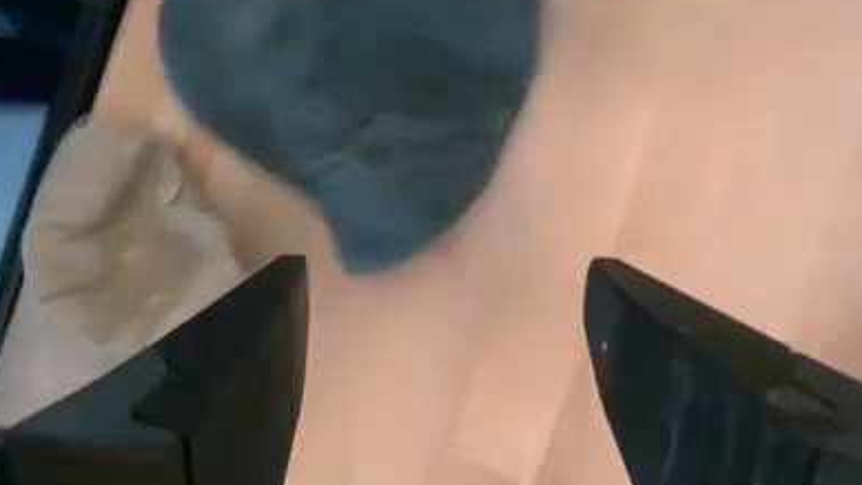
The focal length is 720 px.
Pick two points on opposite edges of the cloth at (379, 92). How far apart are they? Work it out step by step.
True size ≈ 20.3 cm
Edges: (169, 77), (520, 102)
Size in the image = √((520 − 169)² + (102 − 77)²) = 352 px
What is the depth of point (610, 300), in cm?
9.8
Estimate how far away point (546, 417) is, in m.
0.380
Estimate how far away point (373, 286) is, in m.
0.412
